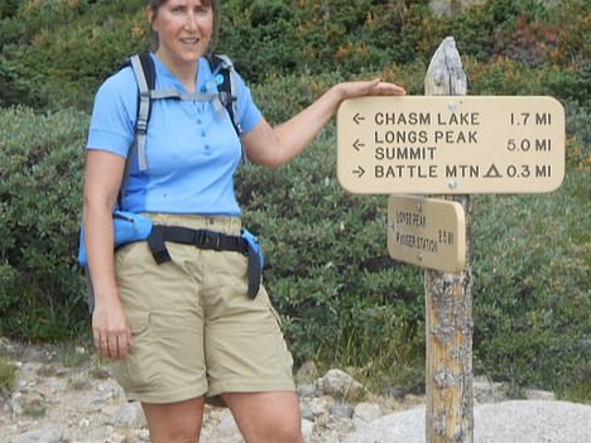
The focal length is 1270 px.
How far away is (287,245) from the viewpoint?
662 cm

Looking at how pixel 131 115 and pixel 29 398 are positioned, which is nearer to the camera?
pixel 131 115

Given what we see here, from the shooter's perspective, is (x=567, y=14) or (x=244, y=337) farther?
(x=567, y=14)

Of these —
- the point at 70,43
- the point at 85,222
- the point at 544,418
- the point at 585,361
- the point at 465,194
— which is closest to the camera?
the point at 85,222

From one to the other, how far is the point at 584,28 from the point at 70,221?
861cm

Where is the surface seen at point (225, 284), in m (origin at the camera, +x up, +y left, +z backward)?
(-0.18, 0.20, -3.59)

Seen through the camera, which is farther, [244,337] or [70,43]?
[70,43]

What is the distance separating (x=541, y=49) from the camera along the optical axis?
13711 millimetres

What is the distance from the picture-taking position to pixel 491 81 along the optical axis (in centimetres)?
1204

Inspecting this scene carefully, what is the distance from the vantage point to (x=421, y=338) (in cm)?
643

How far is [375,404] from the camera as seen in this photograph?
19.7ft

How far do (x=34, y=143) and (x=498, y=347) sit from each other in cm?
285

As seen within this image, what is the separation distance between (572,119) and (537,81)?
36.8 inches

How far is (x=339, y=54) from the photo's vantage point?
13.8 meters

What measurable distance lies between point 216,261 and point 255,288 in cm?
14

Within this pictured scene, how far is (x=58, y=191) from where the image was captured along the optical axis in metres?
6.80

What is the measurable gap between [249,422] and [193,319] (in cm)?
33

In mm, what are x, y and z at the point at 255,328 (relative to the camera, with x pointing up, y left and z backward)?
(-308, 114, -3648)

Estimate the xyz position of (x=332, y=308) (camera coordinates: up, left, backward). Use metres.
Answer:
(-0.44, -0.19, -6.36)

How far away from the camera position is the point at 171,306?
3539 mm

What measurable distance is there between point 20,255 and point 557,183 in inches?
145

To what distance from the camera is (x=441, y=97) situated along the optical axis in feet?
13.2

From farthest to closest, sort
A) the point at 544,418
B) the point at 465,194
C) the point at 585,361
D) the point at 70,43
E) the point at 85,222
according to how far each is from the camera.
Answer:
the point at 70,43, the point at 585,361, the point at 544,418, the point at 465,194, the point at 85,222
